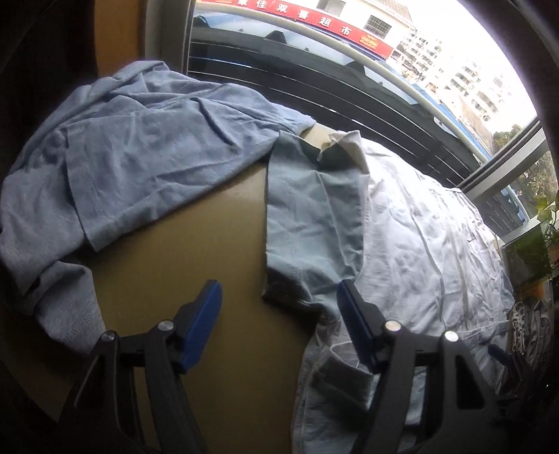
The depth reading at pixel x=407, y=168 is 24.9 centimeters.
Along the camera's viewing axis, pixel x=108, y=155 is 11.5 centimeters out.
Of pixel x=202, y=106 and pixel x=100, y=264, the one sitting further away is pixel x=202, y=106.
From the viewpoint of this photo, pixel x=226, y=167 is 16.0 centimeters away.
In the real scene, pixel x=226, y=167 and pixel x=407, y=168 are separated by 23.6 centimeters, point to point.
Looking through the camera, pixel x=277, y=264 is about 13.0 centimeters away.
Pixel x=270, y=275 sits 13.0 centimeters from the camera.
